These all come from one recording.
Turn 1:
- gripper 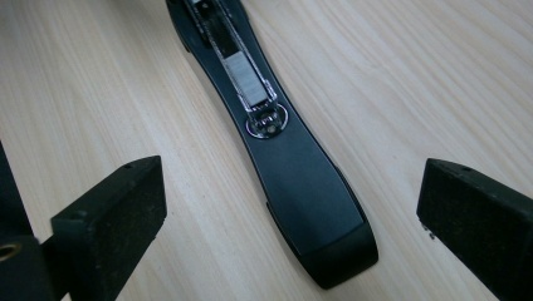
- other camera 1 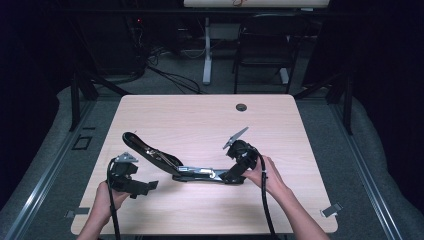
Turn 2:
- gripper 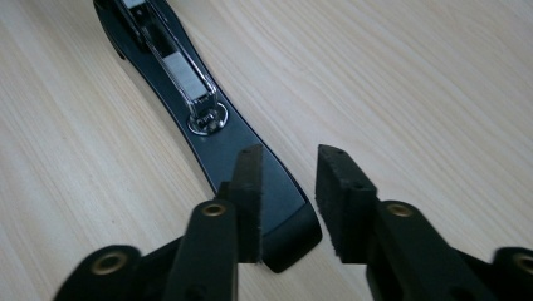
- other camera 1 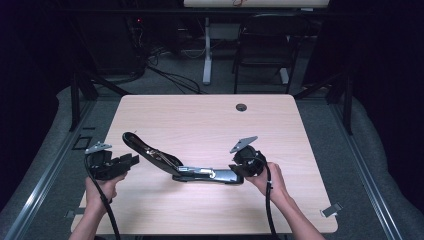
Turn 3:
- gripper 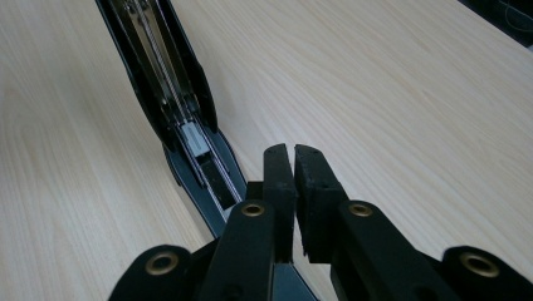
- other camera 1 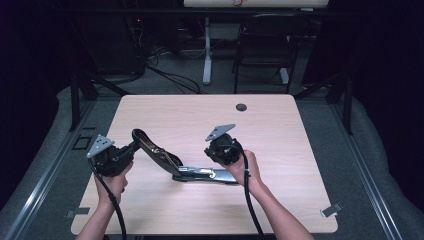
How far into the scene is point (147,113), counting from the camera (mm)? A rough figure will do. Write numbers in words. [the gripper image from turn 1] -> Two hundred five millimetres.
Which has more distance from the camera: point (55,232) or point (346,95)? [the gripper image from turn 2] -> Point (346,95).
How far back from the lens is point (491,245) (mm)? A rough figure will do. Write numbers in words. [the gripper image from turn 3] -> Two hundred twenty-five millimetres.
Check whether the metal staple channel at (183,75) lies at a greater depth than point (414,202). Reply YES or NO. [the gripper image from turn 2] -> NO.
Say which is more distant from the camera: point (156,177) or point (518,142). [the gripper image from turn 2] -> Point (518,142).
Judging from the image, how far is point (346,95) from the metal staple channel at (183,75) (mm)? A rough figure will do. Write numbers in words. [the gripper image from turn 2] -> One hundred twenty-five millimetres.
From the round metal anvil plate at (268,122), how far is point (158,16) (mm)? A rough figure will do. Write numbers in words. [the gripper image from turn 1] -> One hundred thirty-eight millimetres.
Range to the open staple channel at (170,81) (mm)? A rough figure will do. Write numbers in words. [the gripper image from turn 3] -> One hundred ninety-two millimetres.
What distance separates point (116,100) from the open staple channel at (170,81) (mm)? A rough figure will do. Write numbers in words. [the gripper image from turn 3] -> One hundred eight millimetres.
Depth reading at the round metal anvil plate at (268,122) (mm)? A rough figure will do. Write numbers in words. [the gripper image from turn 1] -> One hundred seventy-three millimetres.
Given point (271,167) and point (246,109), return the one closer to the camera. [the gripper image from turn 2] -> Point (271,167).
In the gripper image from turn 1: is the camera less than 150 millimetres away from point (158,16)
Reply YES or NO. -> NO.
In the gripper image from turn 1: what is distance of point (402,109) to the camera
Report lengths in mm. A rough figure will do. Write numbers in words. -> One hundred eighty-three millimetres.
